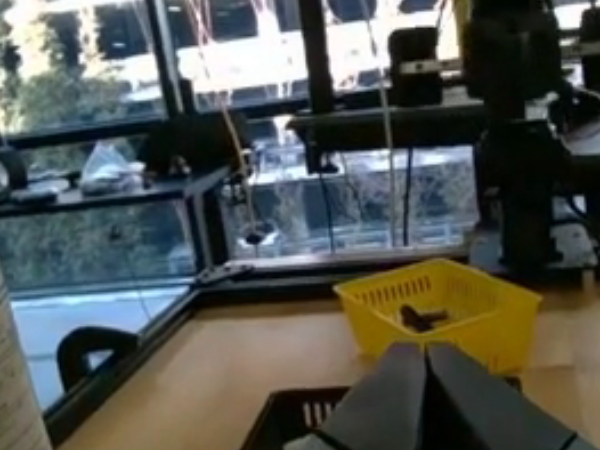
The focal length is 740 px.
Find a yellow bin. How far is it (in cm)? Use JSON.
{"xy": [384, 291], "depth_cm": 66.5}
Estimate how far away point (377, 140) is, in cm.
121.9
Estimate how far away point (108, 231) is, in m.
3.510
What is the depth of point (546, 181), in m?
0.713
